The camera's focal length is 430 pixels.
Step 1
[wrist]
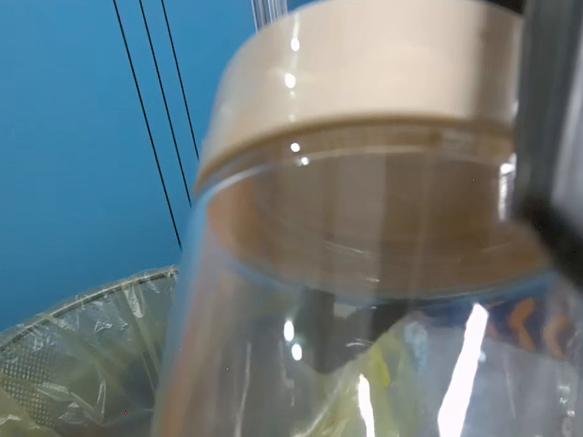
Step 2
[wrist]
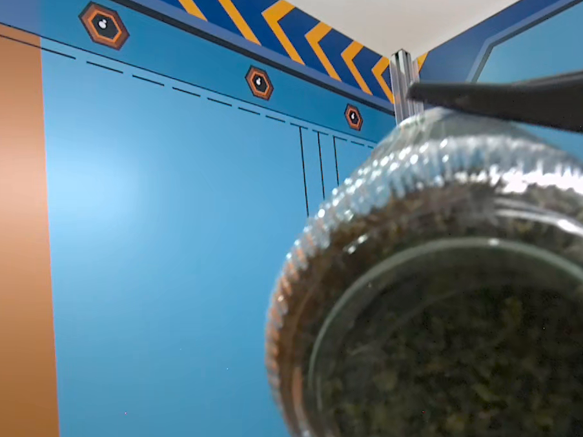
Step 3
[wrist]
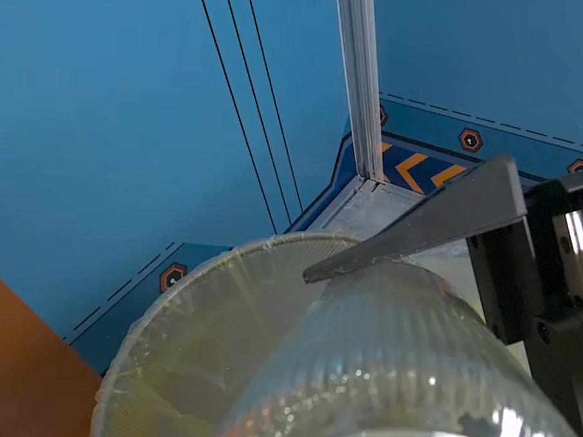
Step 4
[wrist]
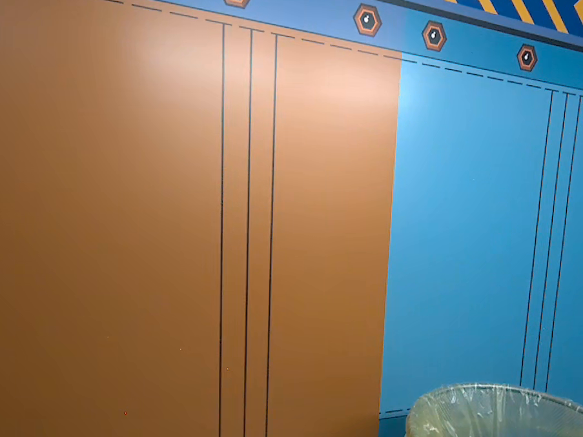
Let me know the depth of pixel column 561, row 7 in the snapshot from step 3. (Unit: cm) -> 53.6 cm.
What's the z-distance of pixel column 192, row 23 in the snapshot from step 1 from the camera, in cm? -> Roughly 72.0 cm.
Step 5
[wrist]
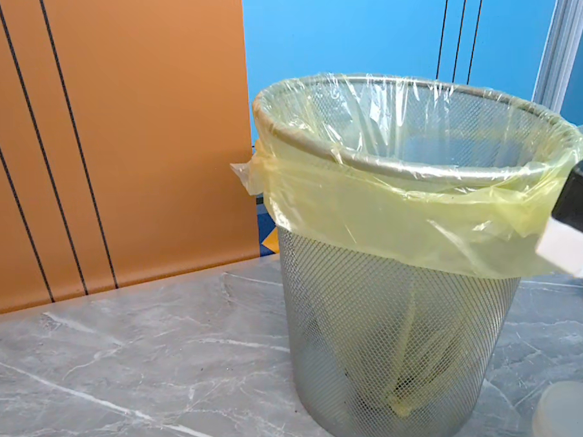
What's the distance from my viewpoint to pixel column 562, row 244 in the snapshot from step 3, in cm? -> About 13.2 cm from the camera.
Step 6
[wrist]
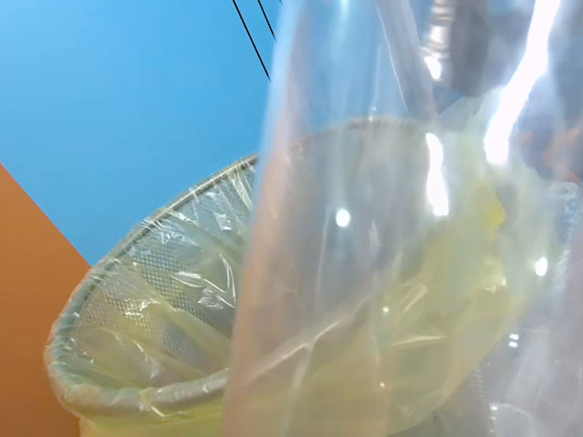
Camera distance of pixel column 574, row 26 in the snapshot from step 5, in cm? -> Close to 72.8 cm.
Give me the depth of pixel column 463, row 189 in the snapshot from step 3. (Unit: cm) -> The camera is 13.0 cm from pixel column 463, row 189 in the snapshot from step 3.
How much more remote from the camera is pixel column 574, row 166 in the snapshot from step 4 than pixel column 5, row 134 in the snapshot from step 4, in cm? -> 13.9 cm.
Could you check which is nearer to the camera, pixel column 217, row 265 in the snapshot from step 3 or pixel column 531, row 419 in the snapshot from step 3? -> It's pixel column 531, row 419 in the snapshot from step 3.
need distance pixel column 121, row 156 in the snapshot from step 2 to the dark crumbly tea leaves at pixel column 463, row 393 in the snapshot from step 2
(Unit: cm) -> Around 50.6 cm, point to point.
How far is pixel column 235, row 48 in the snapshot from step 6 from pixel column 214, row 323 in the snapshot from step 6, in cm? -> Around 38.9 cm, point to point.
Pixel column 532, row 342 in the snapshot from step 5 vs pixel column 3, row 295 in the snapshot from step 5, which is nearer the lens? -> Pixel column 532, row 342 in the snapshot from step 5, it seems.
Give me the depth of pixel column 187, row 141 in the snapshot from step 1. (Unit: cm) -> Roughly 72.8 cm from the viewpoint.
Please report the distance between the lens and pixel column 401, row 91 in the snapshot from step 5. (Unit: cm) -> 46.7 cm, roughly.
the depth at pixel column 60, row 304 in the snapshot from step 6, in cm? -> It's roughly 53.6 cm from the lens.
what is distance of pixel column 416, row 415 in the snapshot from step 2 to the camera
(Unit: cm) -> Close to 7.5 cm.
